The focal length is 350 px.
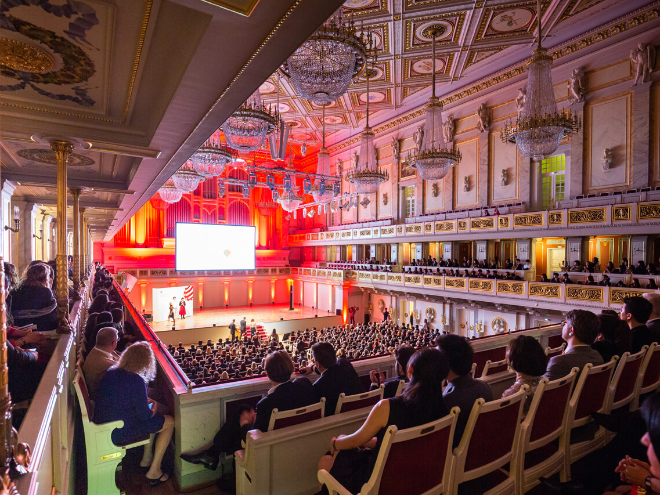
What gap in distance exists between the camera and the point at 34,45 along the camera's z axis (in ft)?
7.31

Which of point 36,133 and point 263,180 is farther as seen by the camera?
point 263,180

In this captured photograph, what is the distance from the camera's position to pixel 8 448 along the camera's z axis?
1.19 m

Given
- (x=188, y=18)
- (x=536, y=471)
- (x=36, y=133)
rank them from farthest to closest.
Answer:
(x=36, y=133), (x=536, y=471), (x=188, y=18)

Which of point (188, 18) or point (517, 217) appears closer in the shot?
point (188, 18)

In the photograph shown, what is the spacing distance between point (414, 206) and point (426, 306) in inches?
220

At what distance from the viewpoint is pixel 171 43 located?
217 cm

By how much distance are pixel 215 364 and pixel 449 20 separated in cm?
1221

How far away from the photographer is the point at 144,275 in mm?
22803

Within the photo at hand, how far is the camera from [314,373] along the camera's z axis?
3447 millimetres

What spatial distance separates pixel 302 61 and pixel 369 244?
18.6m

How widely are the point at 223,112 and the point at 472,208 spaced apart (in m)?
15.2

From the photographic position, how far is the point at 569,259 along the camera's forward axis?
504 inches

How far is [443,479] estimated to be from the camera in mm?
2073

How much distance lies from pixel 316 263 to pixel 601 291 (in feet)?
61.6

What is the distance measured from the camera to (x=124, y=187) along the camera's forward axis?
653 cm

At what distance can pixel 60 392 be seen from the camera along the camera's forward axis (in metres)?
2.17

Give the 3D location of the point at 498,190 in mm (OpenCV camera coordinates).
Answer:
(7117, -2411, 15387)

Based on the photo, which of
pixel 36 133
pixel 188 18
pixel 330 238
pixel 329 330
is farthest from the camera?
pixel 330 238

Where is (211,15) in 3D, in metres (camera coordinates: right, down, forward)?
(-0.57, -1.11, 1.67)

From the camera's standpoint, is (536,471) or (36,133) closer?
(536,471)

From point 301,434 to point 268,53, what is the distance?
8.07ft

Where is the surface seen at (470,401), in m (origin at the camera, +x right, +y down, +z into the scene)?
(0.86, 0.95, 2.23)
